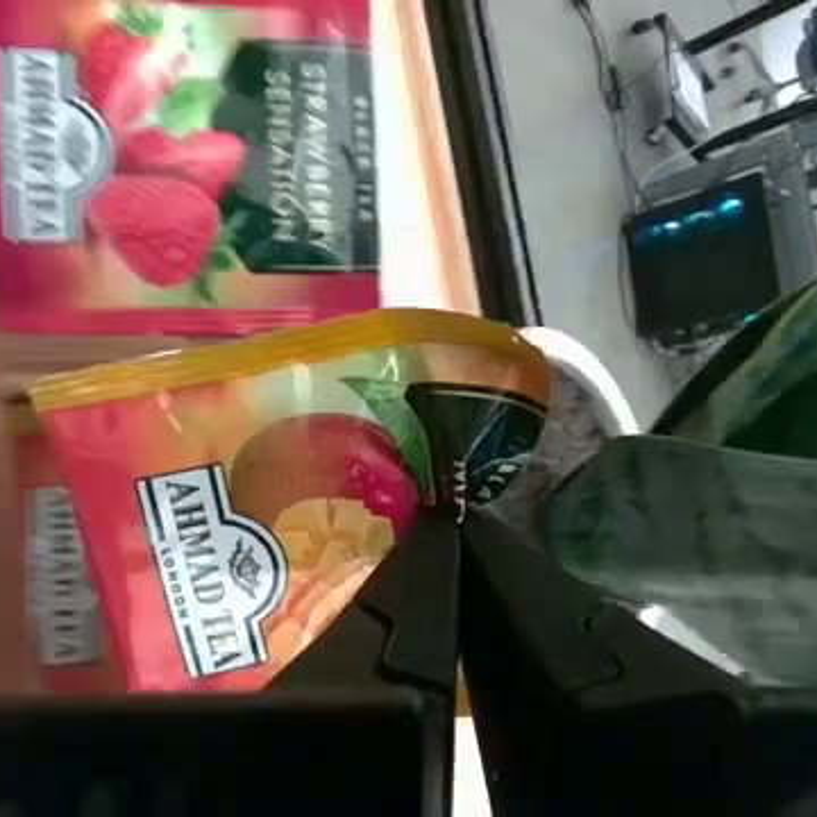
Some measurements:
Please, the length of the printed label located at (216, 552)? Approx. 3.0 cm.
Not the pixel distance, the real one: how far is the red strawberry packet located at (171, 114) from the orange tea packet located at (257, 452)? Approx. 6.6 cm.
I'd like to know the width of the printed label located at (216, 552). Approx. 1.8 cm.
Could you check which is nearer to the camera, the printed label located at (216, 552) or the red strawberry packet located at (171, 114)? The printed label.
